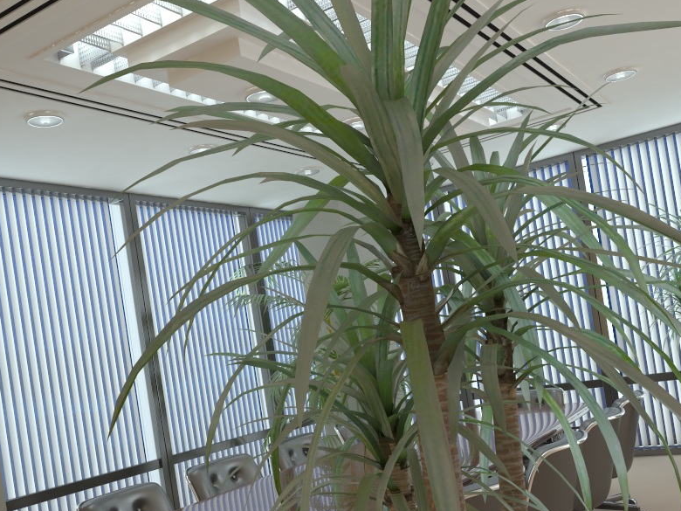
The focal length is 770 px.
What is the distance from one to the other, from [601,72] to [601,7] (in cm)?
119

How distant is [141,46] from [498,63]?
219 cm

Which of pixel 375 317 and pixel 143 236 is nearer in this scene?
pixel 143 236

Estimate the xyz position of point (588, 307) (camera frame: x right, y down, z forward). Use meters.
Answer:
(2.50, 0.53, 7.76)

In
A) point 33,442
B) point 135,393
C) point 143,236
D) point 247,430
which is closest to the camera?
point 33,442

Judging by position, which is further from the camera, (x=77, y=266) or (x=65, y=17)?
(x=77, y=266)

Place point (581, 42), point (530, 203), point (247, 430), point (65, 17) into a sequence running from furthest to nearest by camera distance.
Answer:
point (530, 203) > point (247, 430) > point (581, 42) > point (65, 17)

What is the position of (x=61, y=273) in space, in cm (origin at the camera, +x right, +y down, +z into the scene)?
(-218, 15, 604)

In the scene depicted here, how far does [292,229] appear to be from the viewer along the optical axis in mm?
1202

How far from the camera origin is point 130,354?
254 inches

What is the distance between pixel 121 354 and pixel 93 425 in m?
0.65

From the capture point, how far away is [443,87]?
16.9 feet

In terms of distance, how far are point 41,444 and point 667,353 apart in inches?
221

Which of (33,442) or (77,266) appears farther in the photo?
(77,266)

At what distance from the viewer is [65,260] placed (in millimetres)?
6041

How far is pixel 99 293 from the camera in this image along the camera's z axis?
631 cm

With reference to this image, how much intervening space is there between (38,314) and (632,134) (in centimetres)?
549

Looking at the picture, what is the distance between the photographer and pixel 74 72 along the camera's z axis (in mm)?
3982

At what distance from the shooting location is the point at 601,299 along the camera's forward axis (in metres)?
7.55

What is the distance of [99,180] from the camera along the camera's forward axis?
240 inches

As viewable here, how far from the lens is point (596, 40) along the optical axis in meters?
4.74

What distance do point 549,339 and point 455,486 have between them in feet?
24.8

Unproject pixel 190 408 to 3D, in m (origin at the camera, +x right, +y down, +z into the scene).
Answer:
(-1.36, 1.39, 6.89)
